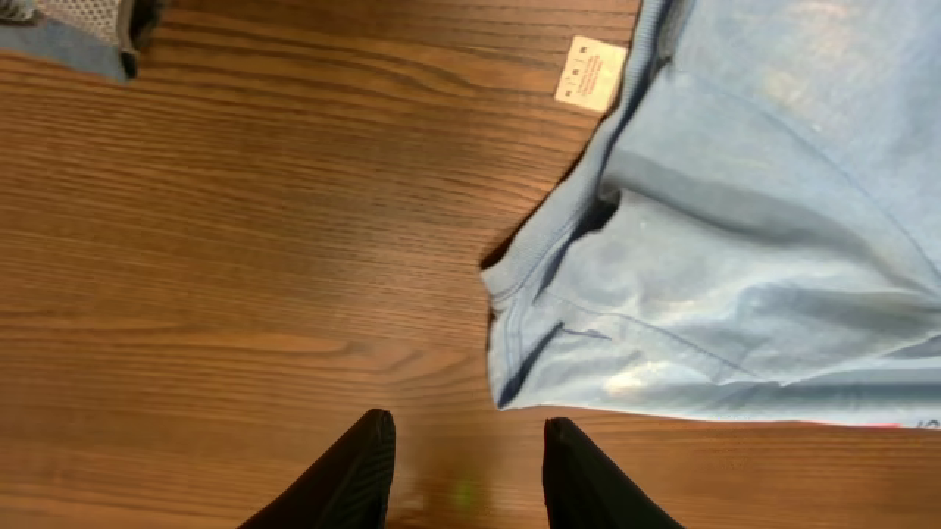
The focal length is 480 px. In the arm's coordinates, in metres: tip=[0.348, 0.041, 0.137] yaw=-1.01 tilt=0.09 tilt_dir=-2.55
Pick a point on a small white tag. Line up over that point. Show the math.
Small white tag: pixel (593, 72)
Going straight down, the gripper lands at: (471, 173)
Gap right in the picture ~ 0.049 m
Gap up in the picture ~ 0.045 m
Picture right, in the arm's axes = (cos(yaw), sin(yaw)) = (cos(-1.01), sin(-1.01)) = (0.532, -0.847)
Picture up, in the arm's axes = (-sin(yaw), cos(yaw)) = (0.847, 0.532)
Move = gap right * picture right + gap up * picture up = 0.049 * (0.532, -0.847) + 0.045 * (0.847, 0.532) = (0.064, -0.018) m
Goal = tip + move = (0.348, 0.041) + (0.064, -0.018) = (0.412, 0.023) m
Length of the move = sqrt(0.064**2 + (-0.018)**2) = 0.066 m
Already lined up (within 0.02 m)? 0.066 >= 0.02, so no
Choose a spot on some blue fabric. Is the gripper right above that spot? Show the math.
Blue fabric: pixel (713, 281)
Going straight down, the gripper lands at: (471, 173)
Gap right in the picture ~ 0.128 m
Gap up in the picture ~ -0.058 m
Picture right, in the arm's axes = (cos(yaw), sin(yaw)) = (cos(-1.01), sin(-1.01)) = (0.532, -0.847)
Picture up, in the arm's axes = (-sin(yaw), cos(yaw)) = (0.847, 0.532)
Move = gap right * picture right + gap up * picture up = 0.128 * (0.532, -0.847) + (-0.058) * (0.847, 0.532) = (0.019, -0.139) m
Goal = tip + move = (0.348, 0.041) + (0.019, -0.139) = (0.367, -0.098) m
Length of the move = sqrt(0.019**2 + (-0.139)**2) = 0.140 m
Lined up (within 0.02 m)? 0.140 >= 0.02, so no
